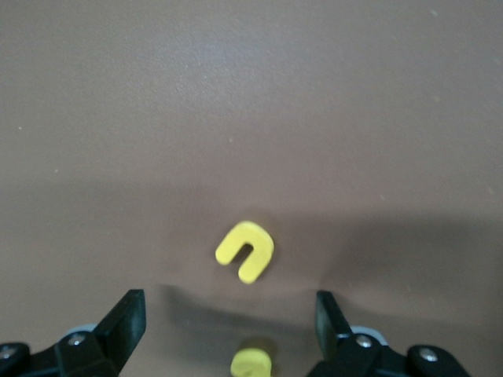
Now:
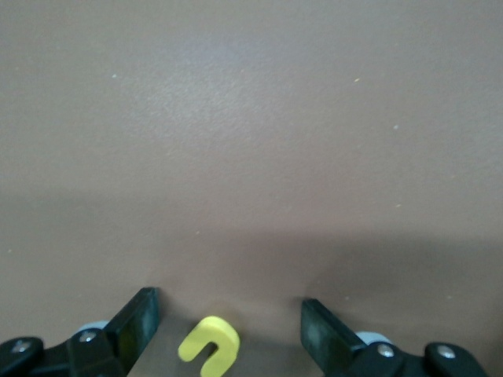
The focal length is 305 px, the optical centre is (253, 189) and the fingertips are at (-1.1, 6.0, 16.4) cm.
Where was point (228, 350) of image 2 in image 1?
[263, 250]
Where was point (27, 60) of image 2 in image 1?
out of view
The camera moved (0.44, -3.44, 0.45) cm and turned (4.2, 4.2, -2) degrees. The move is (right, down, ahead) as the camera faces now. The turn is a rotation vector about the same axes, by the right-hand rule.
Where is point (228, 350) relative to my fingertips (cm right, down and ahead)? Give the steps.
Match in image 1: (263, 250)
Lens distortion: small
Without the rotation = (263, 250) rotated by (-4.2, -4.2, 2) degrees = (238, 274)
Parallax in y = 274 − 350 = -76 px
Pixels from centre = 274 − 189 = 85 px
Depth = (focal length × move down − pixels from centre × move ahead) ÷ parallax = (305 × (-3.44) − 85 × 0.45) ÷ (-76) = (-1049.2 − 38.25) ÷ (-76) = -1087.45 ÷ (-76) = 14.3 cm
Right of the camera = (x − centre x) × depth ÷ focal length = (228 − 253) × 14.3 ÷ 305 = -1.2 cm
Down from the camera = (y − centre y) × depth ÷ focal length = (350 − 189) × 14.3 ÷ 305 = 7.5 cm
From the fingertips = (right, down, depth) − fingertips = (-1.2, 7.5, 14.3) − (-1.1, 6.0, 16.4) = (-0.1, 1.5, -2.1) cm
Would the fingertips close on that exact spot? maybe
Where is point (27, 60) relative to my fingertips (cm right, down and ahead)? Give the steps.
Match in image 1: out of view, so can't triangulate
Depth ≈ 15.3 cm
Right of the camera ≈ -11.5 cm
Down from the camera ≈ -6.6 cm
From the fingertips = (right, down, depth) − fingertips = (-11.5, -6.6, 15.3) − (-1.1, 6.0, 16.4) = (-10.4, -12.6, -1.1) cm
Would the fingertips close on that exact spot? no
